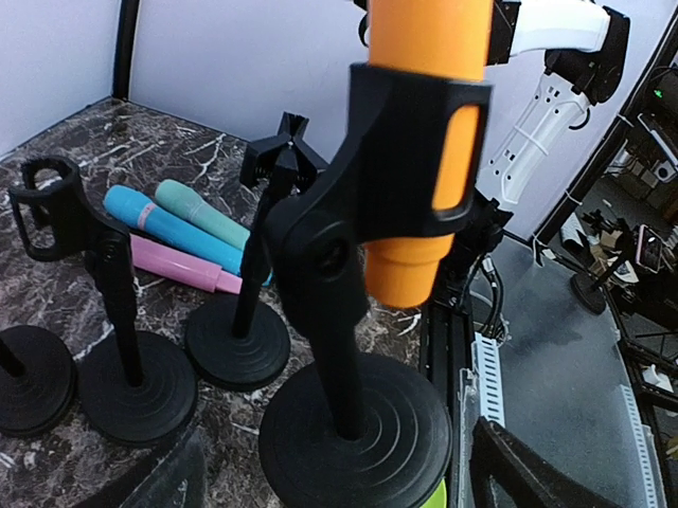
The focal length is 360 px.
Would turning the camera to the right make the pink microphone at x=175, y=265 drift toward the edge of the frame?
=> yes
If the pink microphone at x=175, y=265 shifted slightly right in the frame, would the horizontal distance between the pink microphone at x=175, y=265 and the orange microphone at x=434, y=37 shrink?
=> yes
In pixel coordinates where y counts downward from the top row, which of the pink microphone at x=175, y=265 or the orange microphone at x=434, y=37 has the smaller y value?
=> the orange microphone
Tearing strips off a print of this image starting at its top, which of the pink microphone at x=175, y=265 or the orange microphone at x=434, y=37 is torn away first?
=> the orange microphone
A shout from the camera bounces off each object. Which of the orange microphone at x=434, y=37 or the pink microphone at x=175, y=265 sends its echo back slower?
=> the pink microphone
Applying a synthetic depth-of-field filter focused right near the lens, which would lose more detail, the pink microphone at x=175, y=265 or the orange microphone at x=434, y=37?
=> the pink microphone
